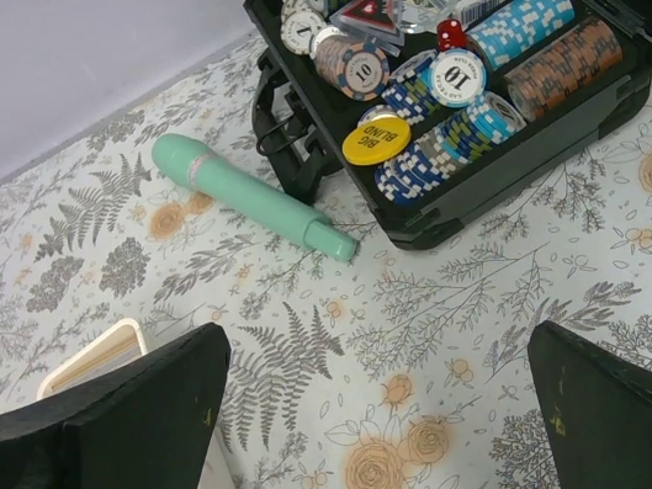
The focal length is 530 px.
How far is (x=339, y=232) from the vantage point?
0.408 m

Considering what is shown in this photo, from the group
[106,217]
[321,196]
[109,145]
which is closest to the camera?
[321,196]

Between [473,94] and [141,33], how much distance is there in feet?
1.321

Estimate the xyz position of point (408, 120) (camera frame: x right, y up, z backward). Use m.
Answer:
(0.058, 0.087, -0.373)

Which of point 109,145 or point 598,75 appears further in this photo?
point 109,145

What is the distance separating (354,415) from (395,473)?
4.8 centimetres

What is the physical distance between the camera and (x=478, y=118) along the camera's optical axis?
344 millimetres

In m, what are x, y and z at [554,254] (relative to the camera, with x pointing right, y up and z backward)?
(0.154, -0.007, -0.346)

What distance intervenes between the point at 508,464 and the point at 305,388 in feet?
0.495

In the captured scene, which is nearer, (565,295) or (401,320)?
(565,295)

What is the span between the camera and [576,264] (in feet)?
1.103

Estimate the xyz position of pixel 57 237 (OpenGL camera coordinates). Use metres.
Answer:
(-0.282, 0.007, -0.593)

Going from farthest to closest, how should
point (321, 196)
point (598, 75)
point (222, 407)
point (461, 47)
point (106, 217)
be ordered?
point (106, 217) > point (321, 196) > point (222, 407) > point (461, 47) > point (598, 75)

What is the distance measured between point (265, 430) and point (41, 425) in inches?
12.70

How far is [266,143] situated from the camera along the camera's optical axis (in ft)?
1.592

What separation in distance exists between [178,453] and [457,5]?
372 millimetres

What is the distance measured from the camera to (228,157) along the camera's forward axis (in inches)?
20.88

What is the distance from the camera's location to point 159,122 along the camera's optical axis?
1.975 feet

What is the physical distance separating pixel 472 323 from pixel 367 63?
0.662 feet

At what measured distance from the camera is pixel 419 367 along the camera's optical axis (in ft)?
1.161

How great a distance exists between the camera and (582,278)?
0.330 meters

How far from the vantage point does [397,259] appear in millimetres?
398
